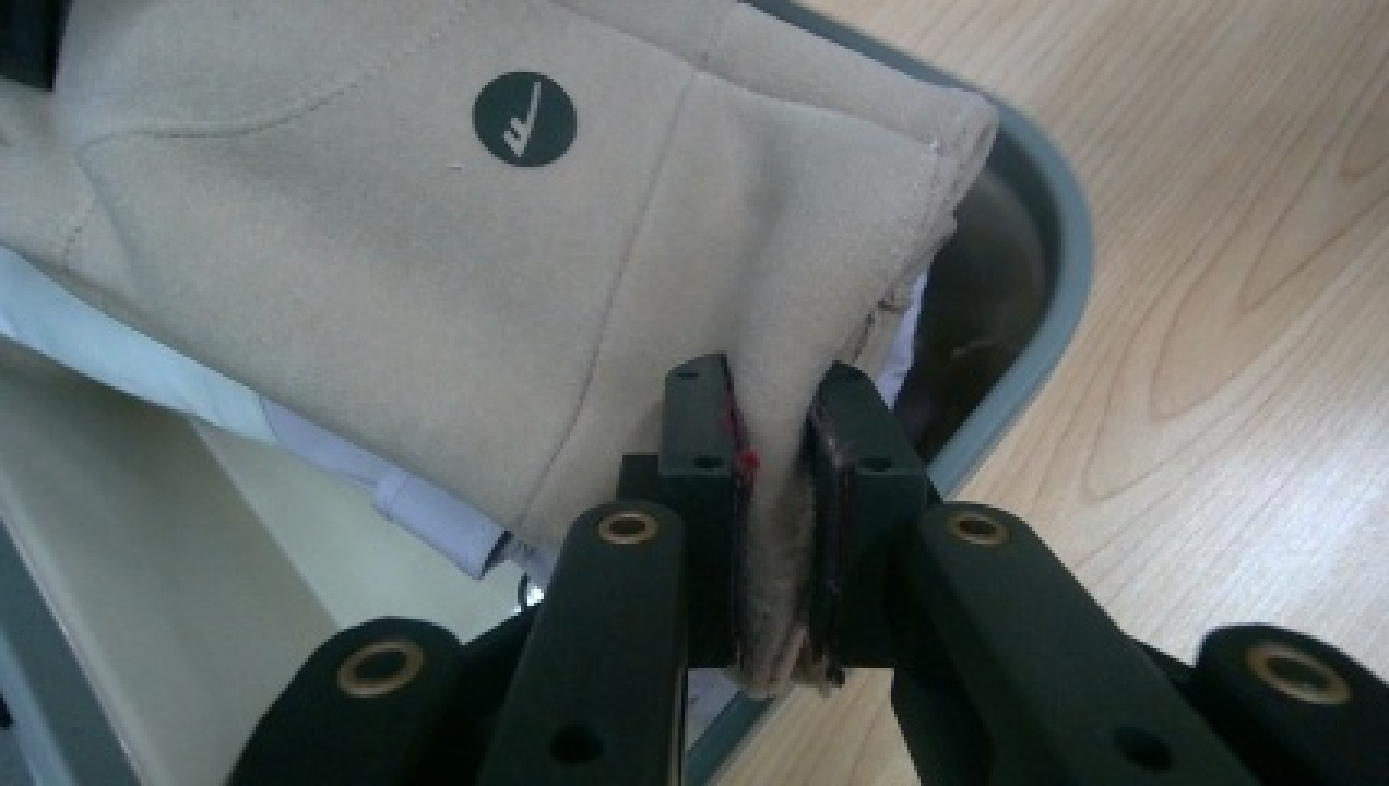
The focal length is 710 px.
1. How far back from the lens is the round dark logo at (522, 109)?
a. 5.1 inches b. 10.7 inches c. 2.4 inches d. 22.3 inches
a
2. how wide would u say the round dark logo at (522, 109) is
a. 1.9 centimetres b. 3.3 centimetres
a
